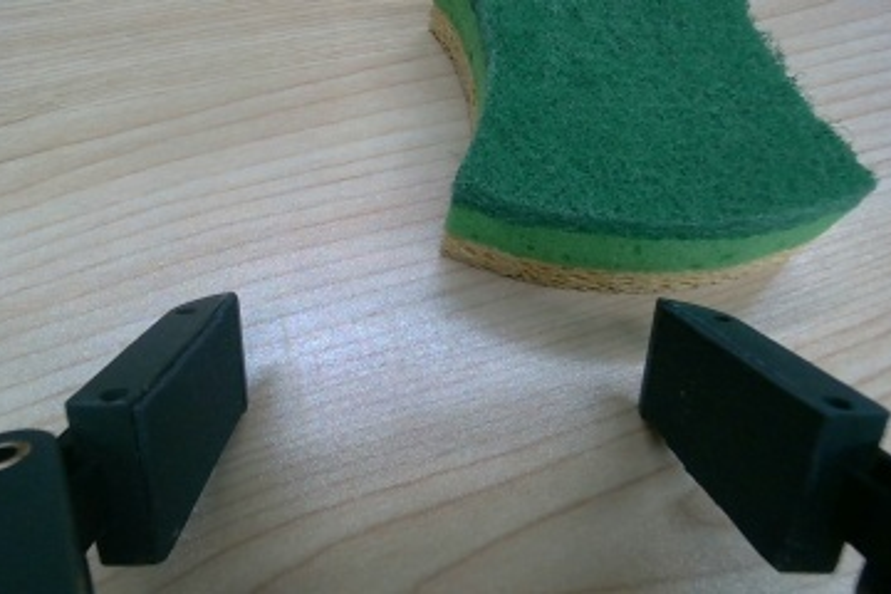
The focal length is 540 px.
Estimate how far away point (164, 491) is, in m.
0.066
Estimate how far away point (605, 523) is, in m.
0.095
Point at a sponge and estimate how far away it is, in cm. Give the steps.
Location: (634, 137)
Opposite edges: (471, 146), (847, 146)
Size in pixels = 847 − 471 = 376 px
Actual size ≈ 7.0 cm
Depth = focal length × actual size / size in pixels = 540 × 7.0 / 376 = 10.1 cm
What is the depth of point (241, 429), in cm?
10.3
